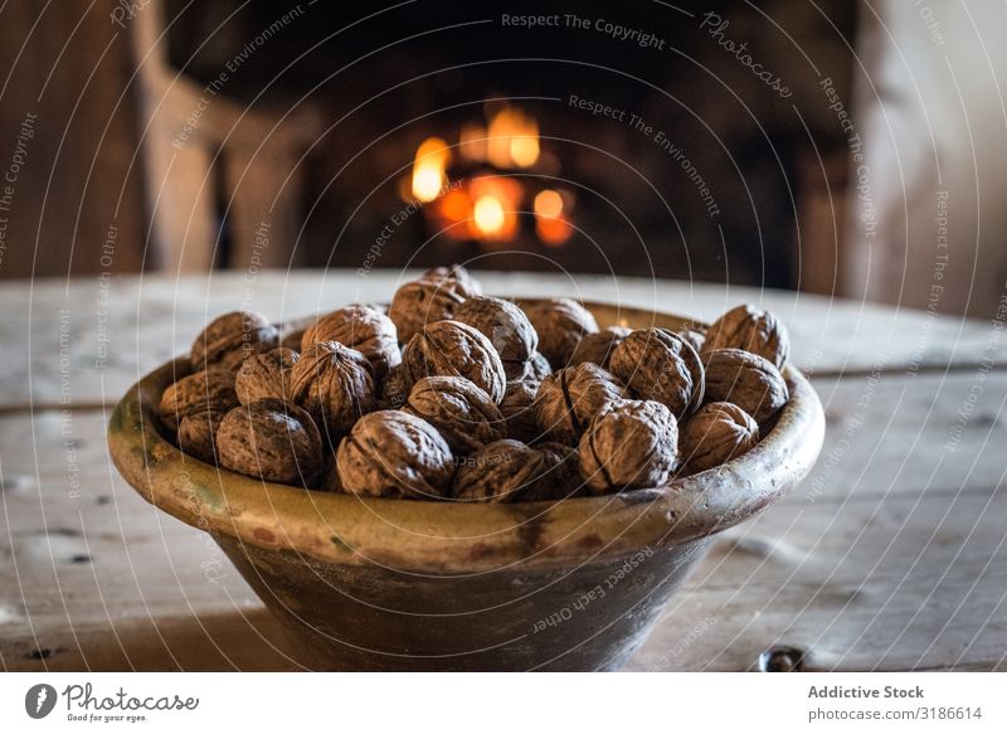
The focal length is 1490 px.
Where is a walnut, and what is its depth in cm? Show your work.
Location: (395, 457)
Endpoints: (337, 451), (453, 466)
Span in pixels = √((453 − 337)² + (466 − 451)²) = 117 px
Physical span ≈ 3.9 cm
Depth = focal length × physical span / span in pixels = 1490 × 3.9 / 117 = 49.7 cm
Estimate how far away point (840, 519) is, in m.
0.695
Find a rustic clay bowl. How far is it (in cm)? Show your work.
Location: (466, 547)
Endpoints: (144, 496), (803, 476)
Span in pixels = √((803 − 144)² + (496 − 476)²) = 659 px
Physical span ≈ 22.0 cm
Depth = focal length × physical span / span in pixels = 1490 × 22.0 / 659 = 49.7 cm
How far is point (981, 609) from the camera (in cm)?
60.6
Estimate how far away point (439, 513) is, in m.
0.468
